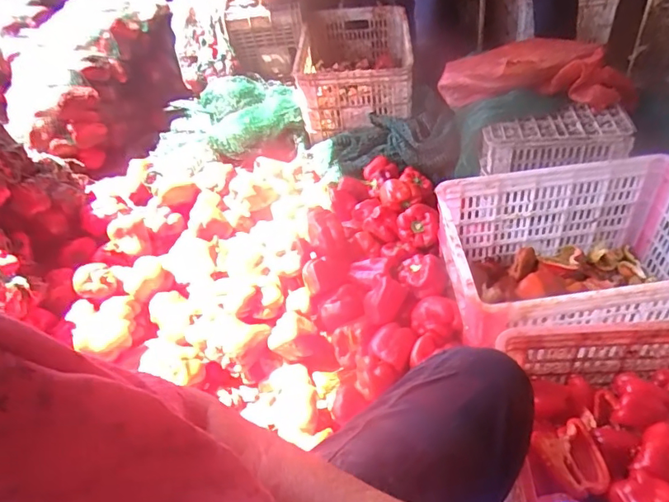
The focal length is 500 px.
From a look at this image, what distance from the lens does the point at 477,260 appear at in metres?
1.173

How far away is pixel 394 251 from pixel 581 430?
53.8 cm

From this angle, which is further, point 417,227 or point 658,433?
point 417,227

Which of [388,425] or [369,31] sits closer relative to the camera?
[388,425]

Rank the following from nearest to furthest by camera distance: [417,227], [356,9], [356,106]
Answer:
[417,227]
[356,106]
[356,9]

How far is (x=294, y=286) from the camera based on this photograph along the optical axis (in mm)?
1074

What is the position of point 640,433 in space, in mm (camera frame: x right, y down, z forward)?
(455, 272, 714)

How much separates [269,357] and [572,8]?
165.0 centimetres

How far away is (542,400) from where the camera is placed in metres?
0.765

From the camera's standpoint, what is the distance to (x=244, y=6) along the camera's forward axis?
1737mm

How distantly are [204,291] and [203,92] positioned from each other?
0.772 meters

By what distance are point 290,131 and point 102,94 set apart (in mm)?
625

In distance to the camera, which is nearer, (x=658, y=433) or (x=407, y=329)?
(x=658, y=433)

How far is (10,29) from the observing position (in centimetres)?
184.7

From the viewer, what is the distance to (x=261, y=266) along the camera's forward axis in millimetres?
1116

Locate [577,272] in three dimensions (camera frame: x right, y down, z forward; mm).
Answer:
(551, 50, 1099)

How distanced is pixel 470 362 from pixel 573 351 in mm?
337

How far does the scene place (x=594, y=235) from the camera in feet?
3.748

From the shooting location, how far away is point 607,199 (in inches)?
42.12

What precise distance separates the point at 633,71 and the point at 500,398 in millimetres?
1836

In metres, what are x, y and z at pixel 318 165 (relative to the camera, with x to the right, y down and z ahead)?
(-0.045, -0.246, 1.468)

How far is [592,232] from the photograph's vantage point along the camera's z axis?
1.133 m

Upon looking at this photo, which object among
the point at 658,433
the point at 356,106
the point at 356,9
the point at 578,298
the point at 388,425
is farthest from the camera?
the point at 356,9
